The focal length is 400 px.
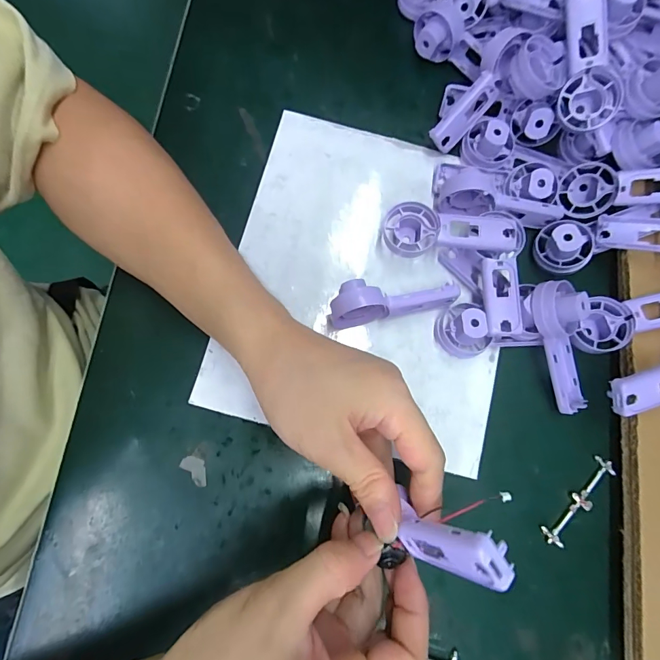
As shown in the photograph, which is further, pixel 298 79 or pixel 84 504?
pixel 298 79

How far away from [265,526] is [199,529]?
45 millimetres

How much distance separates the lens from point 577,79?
28.7cm

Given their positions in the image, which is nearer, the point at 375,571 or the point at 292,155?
the point at 375,571

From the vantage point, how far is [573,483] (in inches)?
11.33

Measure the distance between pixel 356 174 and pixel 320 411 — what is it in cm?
20.9

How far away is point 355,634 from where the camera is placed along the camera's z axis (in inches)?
8.18

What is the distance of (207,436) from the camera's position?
0.921 ft

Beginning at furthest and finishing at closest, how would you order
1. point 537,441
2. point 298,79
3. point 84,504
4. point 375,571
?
point 298,79 → point 537,441 → point 84,504 → point 375,571

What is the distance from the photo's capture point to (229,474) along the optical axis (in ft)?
0.90

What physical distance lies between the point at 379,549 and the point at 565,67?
35.4 centimetres

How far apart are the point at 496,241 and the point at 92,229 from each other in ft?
0.88

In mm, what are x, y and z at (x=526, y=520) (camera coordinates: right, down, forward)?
(140, 135, 283)

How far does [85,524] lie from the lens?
26.5cm

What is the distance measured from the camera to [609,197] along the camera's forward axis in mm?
305

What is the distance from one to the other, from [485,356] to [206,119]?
0.953 feet

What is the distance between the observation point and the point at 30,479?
0.32 m

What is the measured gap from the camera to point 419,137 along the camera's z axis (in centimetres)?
33.1

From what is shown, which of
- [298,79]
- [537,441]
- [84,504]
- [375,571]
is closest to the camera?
[375,571]

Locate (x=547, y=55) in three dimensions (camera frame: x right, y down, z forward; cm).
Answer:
(16.0, -20.3, 29.4)

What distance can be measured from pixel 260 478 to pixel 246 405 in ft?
0.17

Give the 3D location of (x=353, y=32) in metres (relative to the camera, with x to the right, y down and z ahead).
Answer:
(0.021, -0.264, 0.354)
